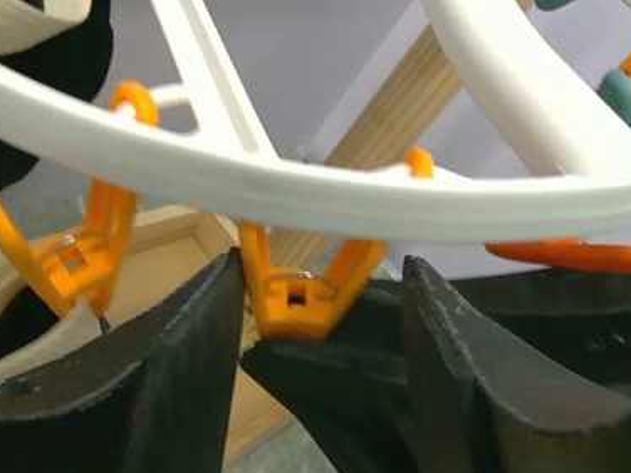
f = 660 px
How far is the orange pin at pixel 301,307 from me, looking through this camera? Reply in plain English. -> Roughly 160 mm from the viewpoint.
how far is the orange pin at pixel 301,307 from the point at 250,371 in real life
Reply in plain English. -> Around 24 mm.
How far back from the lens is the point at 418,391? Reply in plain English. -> It's roughly 111 mm from the lens.
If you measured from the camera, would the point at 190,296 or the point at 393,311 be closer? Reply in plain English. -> The point at 190,296 is nearer the lens.
